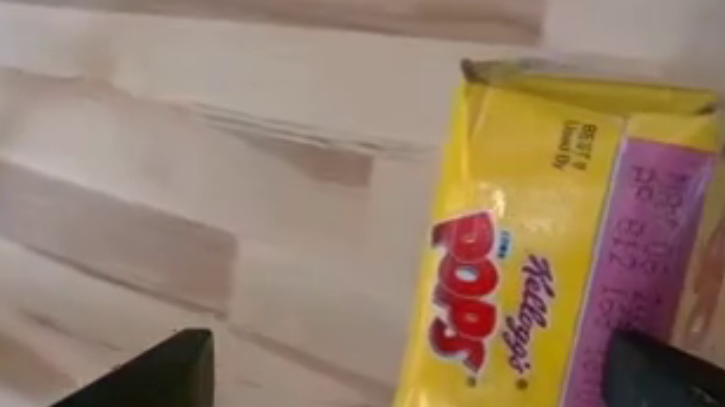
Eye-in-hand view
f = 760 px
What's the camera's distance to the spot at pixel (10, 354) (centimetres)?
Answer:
43.5 centimetres
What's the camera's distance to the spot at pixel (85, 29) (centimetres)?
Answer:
38.7 centimetres
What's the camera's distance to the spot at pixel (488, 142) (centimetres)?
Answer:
12.5 centimetres
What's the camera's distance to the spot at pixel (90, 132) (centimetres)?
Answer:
38.6 centimetres
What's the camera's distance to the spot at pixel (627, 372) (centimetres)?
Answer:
9.9 centimetres
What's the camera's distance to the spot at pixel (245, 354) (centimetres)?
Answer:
32.4 centimetres
